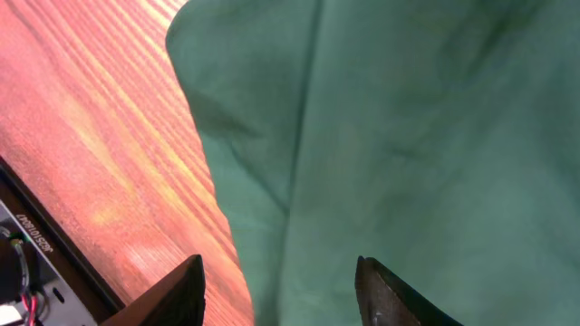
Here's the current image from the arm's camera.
**how should u move the fingers to reach the green cloth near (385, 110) (side, height, depth)
A rough figure will do.**
6 cm right, 3 cm up, 9 cm forward

